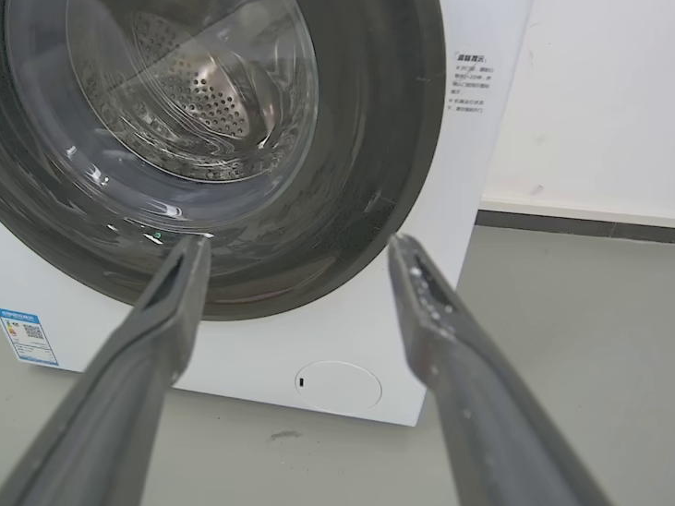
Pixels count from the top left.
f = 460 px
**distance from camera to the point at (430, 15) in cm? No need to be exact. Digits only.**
30

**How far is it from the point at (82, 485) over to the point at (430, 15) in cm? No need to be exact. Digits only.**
32

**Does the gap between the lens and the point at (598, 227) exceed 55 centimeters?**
yes

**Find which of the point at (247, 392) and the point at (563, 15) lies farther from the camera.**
point at (563, 15)

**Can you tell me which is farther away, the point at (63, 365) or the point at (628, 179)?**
point at (628, 179)

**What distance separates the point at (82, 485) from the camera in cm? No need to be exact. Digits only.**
6

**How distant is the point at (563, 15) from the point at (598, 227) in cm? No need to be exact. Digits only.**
51

